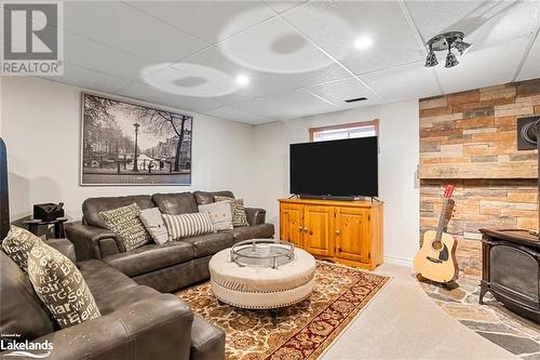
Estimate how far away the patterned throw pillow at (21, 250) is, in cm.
132.0
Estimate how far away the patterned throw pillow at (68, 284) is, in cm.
108.3
